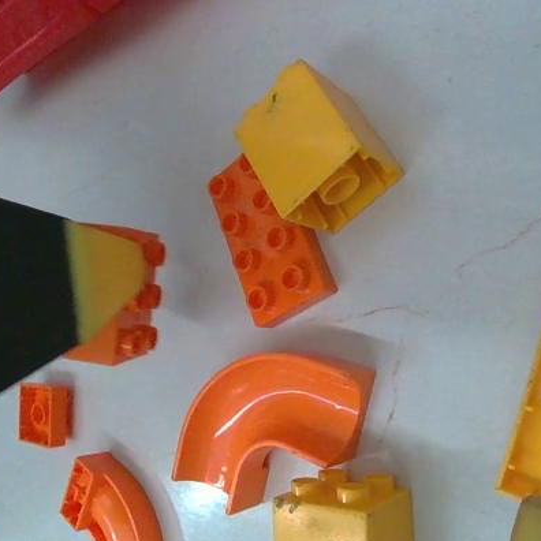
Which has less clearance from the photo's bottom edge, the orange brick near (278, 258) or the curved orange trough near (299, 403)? the curved orange trough
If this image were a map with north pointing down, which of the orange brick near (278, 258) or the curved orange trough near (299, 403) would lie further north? the curved orange trough
